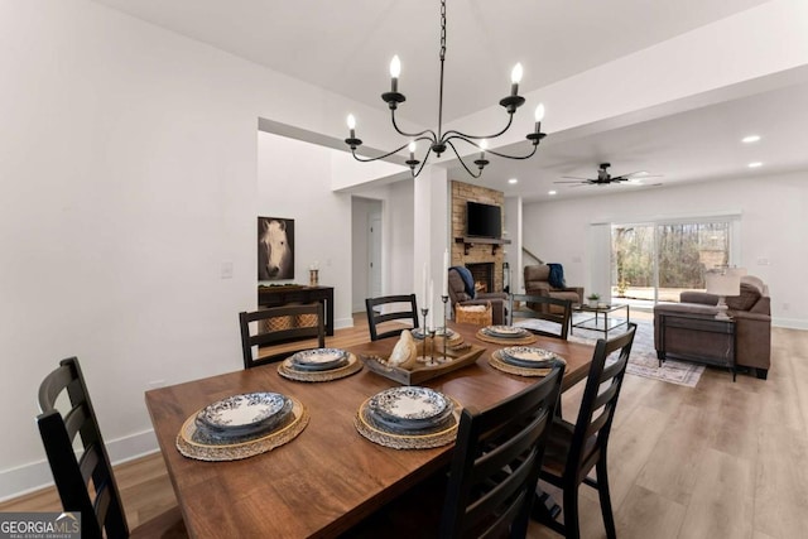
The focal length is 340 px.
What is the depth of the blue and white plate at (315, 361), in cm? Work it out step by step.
Opposite edges: (289, 362), (349, 356)
Actual size ≈ 27.2 cm
Size in pixels = sqrt((349 - 289)^2 + (362 - 356)^2) = 60 px
Distance = focal length * actual size / size in pixels = 340 * 27.2 / 60 = 154.1 cm
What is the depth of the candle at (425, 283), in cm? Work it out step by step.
Opposite edges: (427, 263), (424, 309)
Actual size ≈ 20.2 cm
Size in pixels = sqrt((427 - 424)^2 + (309 - 263)^2) = 46 px
Distance = focal length * actual size / size in pixels = 340 * 20.2 / 46 = 149.3 cm
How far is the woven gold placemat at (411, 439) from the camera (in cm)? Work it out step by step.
Opposite edges: (354, 425), (458, 425)
Actual size ≈ 29.1 cm
Size in pixels = 458 - 354 = 104 px
Distance = focal length * actual size / size in pixels = 340 * 29.1 / 104 = 95.1 cm
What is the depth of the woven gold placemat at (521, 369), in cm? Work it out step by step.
Opposite edges: (488, 359), (564, 362)
Actual size ≈ 33.5 cm
Size in pixels = sqrt((564 - 488)^2 + (362 - 359)^2) = 76 px
Distance = focal length * actual size / size in pixels = 340 * 33.5 / 76 = 149.9 cm
